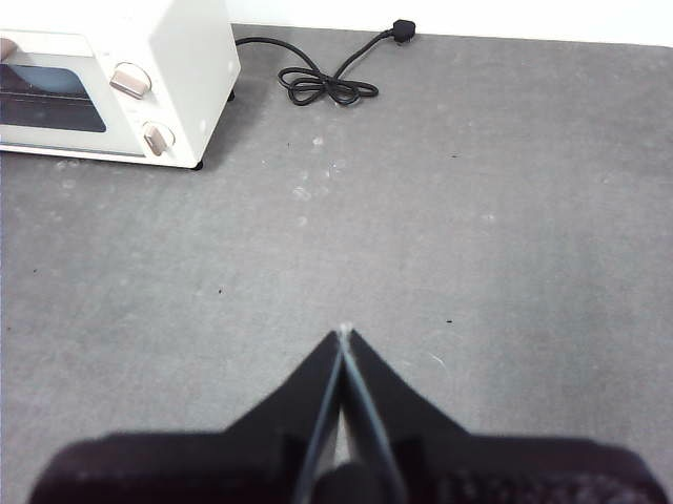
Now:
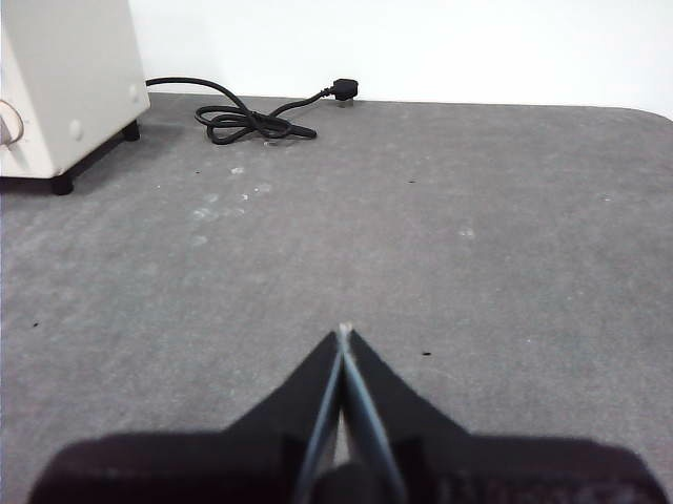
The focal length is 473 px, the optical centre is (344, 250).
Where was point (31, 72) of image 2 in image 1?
[179, 104]
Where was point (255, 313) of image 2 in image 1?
[346, 287]
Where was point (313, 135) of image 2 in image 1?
[375, 93]
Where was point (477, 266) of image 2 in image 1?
[492, 250]
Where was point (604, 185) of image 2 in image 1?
[609, 162]
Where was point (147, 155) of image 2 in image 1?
[245, 122]
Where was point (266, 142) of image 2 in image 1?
[336, 103]
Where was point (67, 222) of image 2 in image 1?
[210, 200]
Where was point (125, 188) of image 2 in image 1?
[239, 163]
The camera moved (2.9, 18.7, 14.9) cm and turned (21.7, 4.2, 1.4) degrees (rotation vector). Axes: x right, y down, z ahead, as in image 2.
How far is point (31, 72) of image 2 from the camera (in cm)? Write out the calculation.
Same point in image 1: (179, 104)
Lens distortion: small
Corrected for the turn = (179, 104) rotated by (-21.7, -4.2, -1.4) degrees = (145, 291)
Shift in y = 291 - 72 = 219 px
Pixels from centre = 291 - 250 = 41 px
Depth = (focal length · move down - pixels from centre · move ahead) / shift = (473 · 18.7 - 41 · 14.9) / 219 = (8845.1 - 610.9) / 219 = 8234.2 / 219 = 37.6 cm
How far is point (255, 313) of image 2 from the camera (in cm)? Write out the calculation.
Same point in image 1: (346, 287)
Lens distortion: small
Corrected for the turn = (346, 287) rotated by (-21.7, -4.2, -1.4) degrees = (313, 483)
Shift in y = 483 - 313 = 170 px
Pixels from centre = 483 - 250 = 233 px
Depth = (focal length · move down - pixels from centre · move ahead) / shift = (473 · 18.7 - 233 · 14.9) / 170 = (8845.1 - 3471.7) / 170 = 5373.4 / 170 = 31.6 cm
